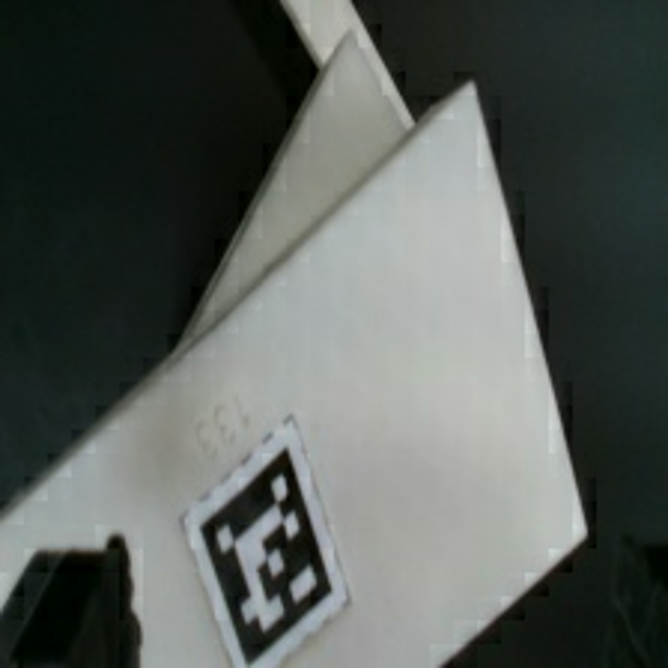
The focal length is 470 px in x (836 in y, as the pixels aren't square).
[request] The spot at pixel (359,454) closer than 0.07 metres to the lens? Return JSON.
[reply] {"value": false}
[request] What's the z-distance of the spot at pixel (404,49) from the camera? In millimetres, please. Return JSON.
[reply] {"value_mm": 248}
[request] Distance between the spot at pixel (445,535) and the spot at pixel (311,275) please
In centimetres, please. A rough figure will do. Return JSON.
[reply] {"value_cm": 4}
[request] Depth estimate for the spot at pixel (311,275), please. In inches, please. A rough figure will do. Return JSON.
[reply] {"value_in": 4}
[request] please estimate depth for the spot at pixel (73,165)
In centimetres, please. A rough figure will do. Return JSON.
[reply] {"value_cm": 24}
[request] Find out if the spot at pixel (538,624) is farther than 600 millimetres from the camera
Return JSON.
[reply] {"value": false}
